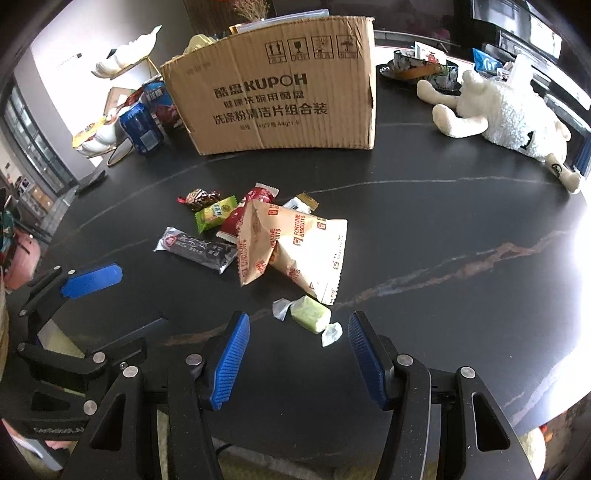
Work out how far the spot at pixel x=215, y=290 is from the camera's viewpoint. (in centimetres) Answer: 18.0
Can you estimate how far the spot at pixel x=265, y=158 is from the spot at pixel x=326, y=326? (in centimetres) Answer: 20.8
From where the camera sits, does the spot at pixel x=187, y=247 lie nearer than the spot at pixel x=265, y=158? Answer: yes
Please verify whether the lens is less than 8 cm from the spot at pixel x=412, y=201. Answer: no
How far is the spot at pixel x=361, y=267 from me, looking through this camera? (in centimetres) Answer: 16.8
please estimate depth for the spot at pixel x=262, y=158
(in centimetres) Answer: 25.9
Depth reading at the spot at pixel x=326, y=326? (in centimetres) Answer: 14.8
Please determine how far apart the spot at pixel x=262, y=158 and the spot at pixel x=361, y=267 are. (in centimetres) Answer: 18.1
